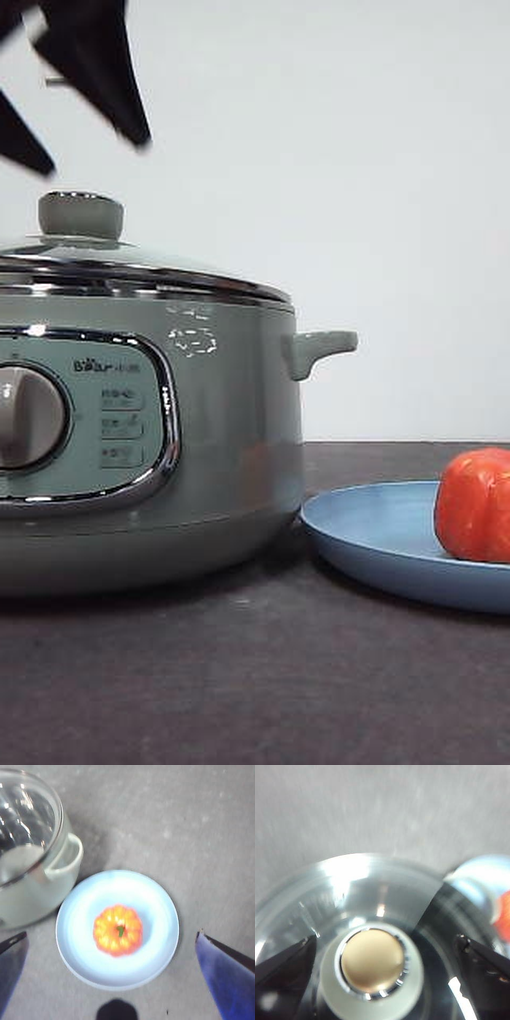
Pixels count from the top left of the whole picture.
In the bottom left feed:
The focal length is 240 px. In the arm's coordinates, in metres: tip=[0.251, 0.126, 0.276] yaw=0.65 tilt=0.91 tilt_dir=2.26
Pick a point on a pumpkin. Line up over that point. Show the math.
Pumpkin: at (118, 929)
Going straight down, the gripper lands at: (119, 1000)
Gap right in the image: about 0.000 m
Gap up in the image: about 0.086 m
Image right, in the arm's axes = (cos(yaw), sin(yaw)) = (cos(0.65), sin(0.65)) = (0.796, 0.605)
Image up, in the arm's axes = (-sin(yaw), cos(yaw)) = (-0.605, 0.796)
Move = gap right * image right + gap up * image up = 0.000 * (0.796, 0.605) + 0.086 * (-0.605, 0.796) = (-0.052, 0.068) m
New position = tip + move = (0.251, 0.126) + (-0.052, 0.068) = (0.199, 0.194) m
Length of the move = sqrt((-0.052)^2 + 0.068^2) = 0.086 m
Lined up to begin with (within 0.02 m)? 0.086 >= 0.02, so no
